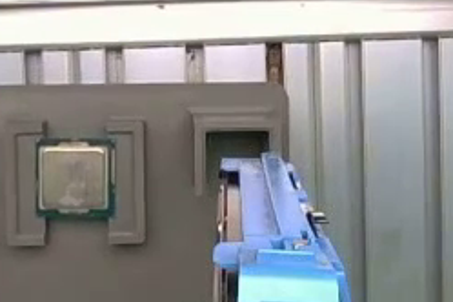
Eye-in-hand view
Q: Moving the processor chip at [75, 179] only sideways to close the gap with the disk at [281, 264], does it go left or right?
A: right
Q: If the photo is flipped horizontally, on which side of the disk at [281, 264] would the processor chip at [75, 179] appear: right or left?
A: right
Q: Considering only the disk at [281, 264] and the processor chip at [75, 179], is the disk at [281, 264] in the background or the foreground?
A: the foreground
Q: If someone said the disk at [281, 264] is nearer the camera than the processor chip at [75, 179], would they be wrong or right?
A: right
